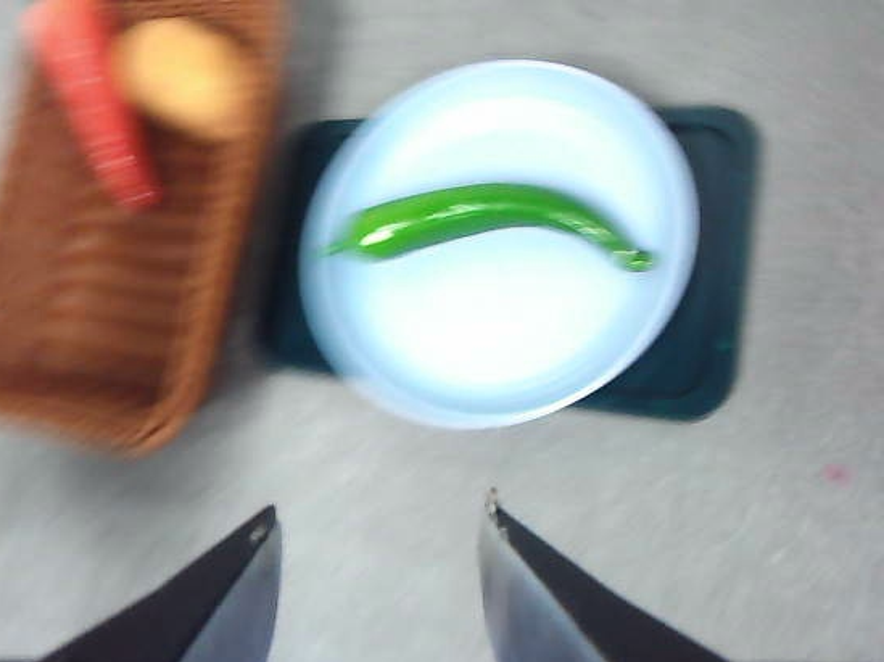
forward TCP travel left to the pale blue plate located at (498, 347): 262 mm.
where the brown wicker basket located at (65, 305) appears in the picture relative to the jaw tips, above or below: Above.
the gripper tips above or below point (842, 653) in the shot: Above.
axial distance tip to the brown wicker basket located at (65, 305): 377 mm.
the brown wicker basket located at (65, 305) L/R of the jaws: Left.
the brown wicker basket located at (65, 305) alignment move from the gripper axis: 215 mm to the left, 57 mm down.
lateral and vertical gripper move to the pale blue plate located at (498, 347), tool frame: 62 mm to the right, 49 mm down.
